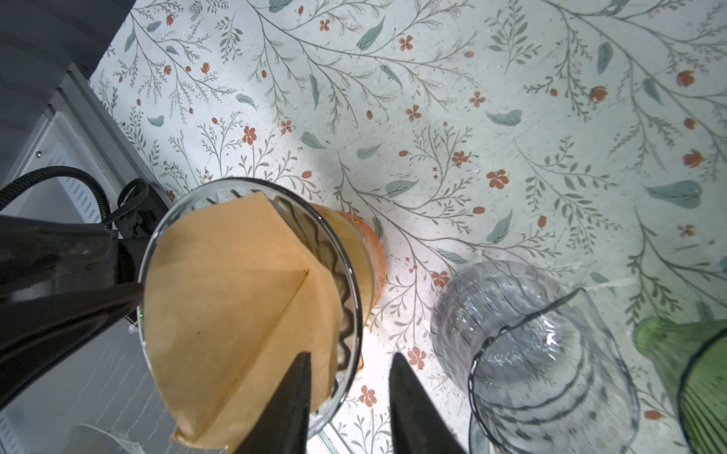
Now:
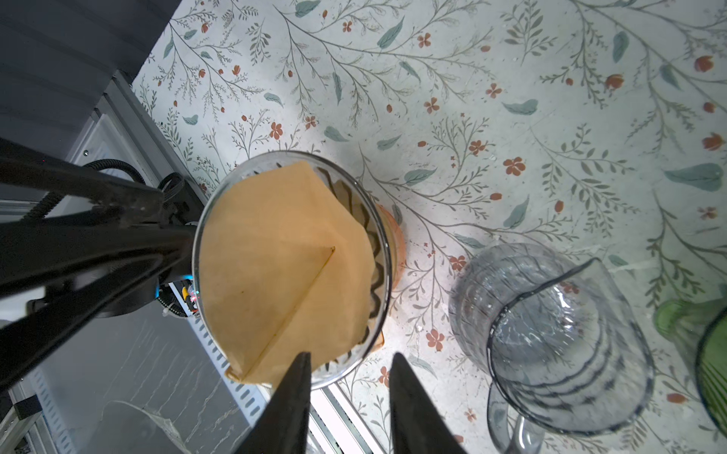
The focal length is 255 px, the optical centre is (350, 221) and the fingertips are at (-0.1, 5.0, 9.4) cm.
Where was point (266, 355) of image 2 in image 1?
[223, 409]
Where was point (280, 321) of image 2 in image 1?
[241, 364]
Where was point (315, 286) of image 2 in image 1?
[284, 318]
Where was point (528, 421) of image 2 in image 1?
out of view
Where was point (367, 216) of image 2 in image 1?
[334, 254]
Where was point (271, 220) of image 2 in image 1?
[231, 249]
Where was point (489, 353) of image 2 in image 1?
[470, 385]
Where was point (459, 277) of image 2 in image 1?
[442, 294]
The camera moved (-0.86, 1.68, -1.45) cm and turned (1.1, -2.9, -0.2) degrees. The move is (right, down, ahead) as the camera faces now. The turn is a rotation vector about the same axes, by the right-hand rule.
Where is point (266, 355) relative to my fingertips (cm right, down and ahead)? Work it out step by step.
Same point in image 1: (223, 409)
Lens distortion: small
Without the rotation = (223, 409) rotated by (-1.1, 2.9, 0.2) degrees = (236, 412)
Parallax in y = 412 - 355 = 57 px
Pixels from centre = 412 - 221 = 191 px
Depth = (focal length × move down - pixels from centre × move ahead) / parallax = (255 × 1.68 - 191 × (-1.45)) / 57 = (428.4 - (-276.95)) / 57 = 705.35 / 57 = 12.4 cm
Right of the camera ≈ -4.1 cm
Down from the camera ≈ 6.1 cm
Offset = (right, down, depth) - fingertips = (-4.1, 6.1, 12.4) - (-0.1, 5.0, 9.4) = (-4.0, 1.1, 3.0) cm
Would the fingertips close on that exact spot? no
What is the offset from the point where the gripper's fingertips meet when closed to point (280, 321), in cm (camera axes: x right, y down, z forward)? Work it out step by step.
Same point in image 1: (241, 364)
Lens distortion: small
Without the rotation = (241, 364) rotated by (-1.1, 2.9, 0.2) degrees = (254, 367)
Parallax in y = 367 - 321 = 46 px
Pixels from centre = 367 - 221 = 146 px
Depth = (focal length × move down - pixels from centre × move ahead) / parallax = (255 × 1.68 - 146 × (-1.45)) / 46 = (428.4 - (-211.7)) / 46 = 640.1 / 46 = 13.9 cm
Right of the camera ≈ -3.9 cm
Down from the camera ≈ 5.1 cm
Offset = (right, down, depth) - fingertips = (-3.9, 5.1, 13.9) - (-0.1, 5.0, 9.4) = (-3.8, 0.1, 4.5) cm
Would the fingertips close on that exact spot? no
